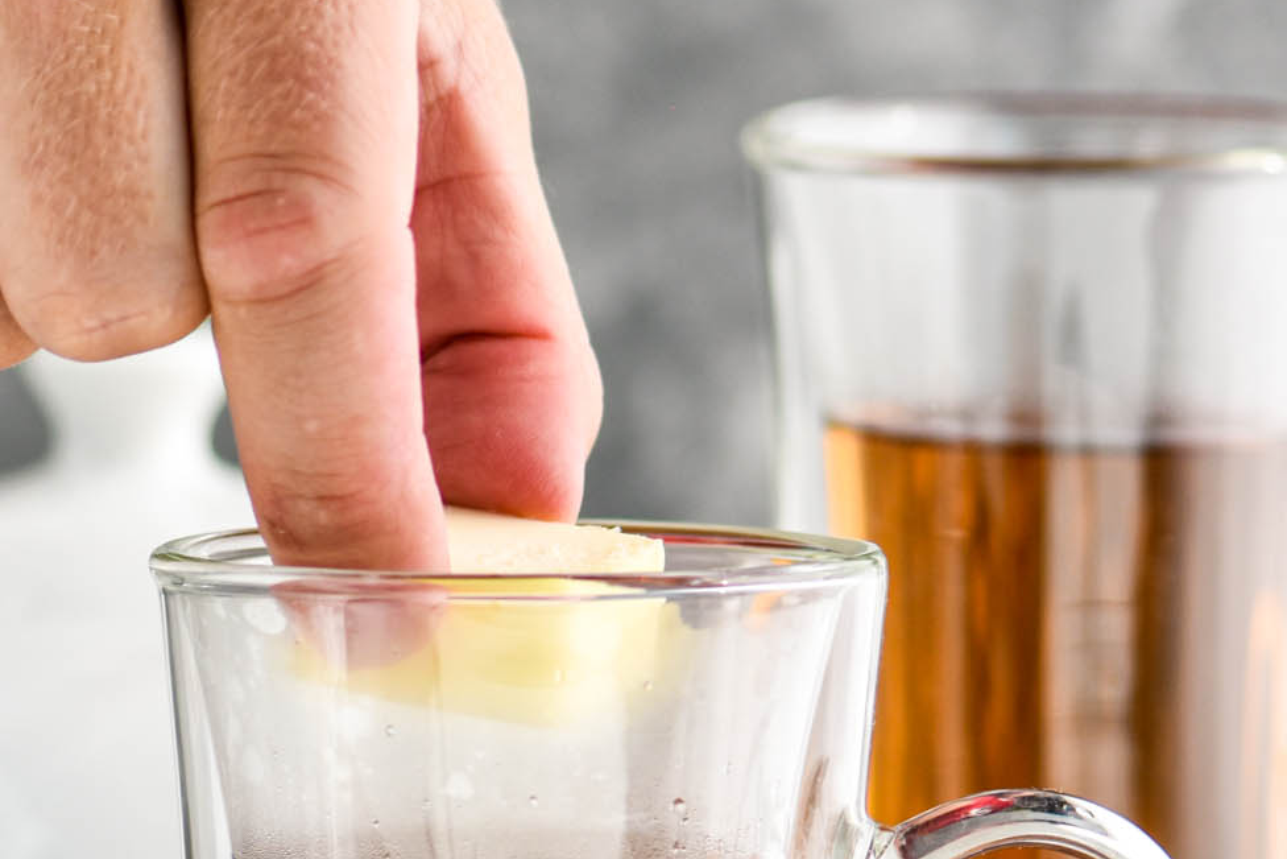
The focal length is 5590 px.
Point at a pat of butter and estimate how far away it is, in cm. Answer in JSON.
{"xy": [529, 626], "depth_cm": 51.7}
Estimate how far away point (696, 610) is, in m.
0.523
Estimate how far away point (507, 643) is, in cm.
51.8
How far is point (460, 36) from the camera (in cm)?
54.8
